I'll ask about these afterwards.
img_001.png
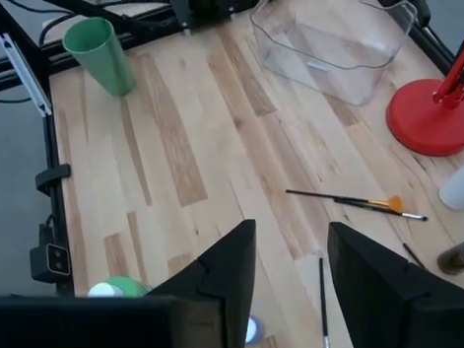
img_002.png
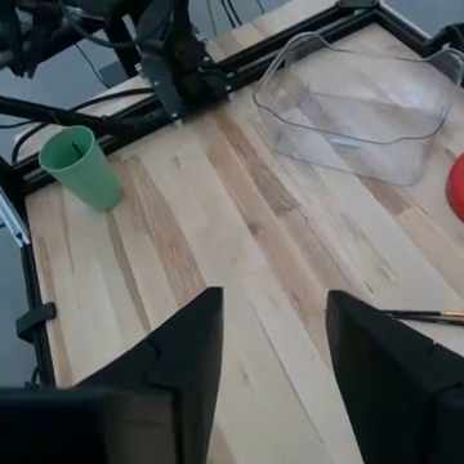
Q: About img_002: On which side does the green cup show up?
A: left
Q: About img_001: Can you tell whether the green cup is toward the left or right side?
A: left
